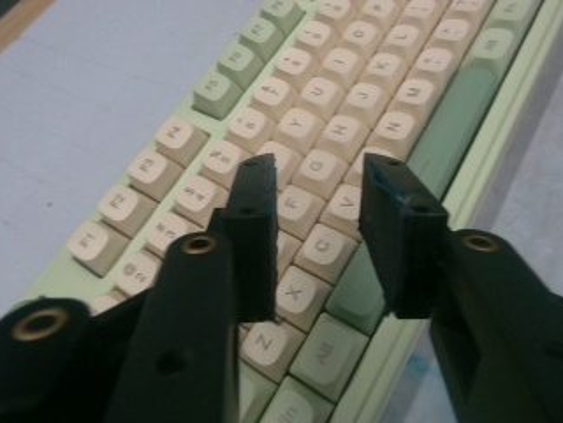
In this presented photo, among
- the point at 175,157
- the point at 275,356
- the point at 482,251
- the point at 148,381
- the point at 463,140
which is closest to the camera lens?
the point at 148,381

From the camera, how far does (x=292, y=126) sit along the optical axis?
0.530 feet

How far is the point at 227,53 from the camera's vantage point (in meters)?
0.183

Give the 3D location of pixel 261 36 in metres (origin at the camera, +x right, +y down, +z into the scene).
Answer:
(-0.010, -0.084, 0.185)

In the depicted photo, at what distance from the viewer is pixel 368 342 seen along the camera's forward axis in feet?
0.412

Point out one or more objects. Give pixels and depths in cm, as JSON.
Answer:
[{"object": "spacebar", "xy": [453, 115], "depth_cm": 14.7}]

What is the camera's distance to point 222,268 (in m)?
0.071

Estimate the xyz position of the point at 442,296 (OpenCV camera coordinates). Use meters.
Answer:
(0.035, 0.018, 0.081)

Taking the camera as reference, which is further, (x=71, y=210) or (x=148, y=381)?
(x=71, y=210)

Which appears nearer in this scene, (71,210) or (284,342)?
(284,342)

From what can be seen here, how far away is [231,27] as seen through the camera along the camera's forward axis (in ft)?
0.846

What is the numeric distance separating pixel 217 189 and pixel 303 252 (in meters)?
0.045

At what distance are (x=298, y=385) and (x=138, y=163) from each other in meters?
0.110

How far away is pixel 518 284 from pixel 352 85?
12.7 cm

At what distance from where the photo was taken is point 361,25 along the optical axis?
178 millimetres

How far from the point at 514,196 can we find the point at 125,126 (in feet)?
0.710

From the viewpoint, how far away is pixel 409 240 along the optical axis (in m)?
0.080

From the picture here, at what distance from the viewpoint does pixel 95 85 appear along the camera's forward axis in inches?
10.58
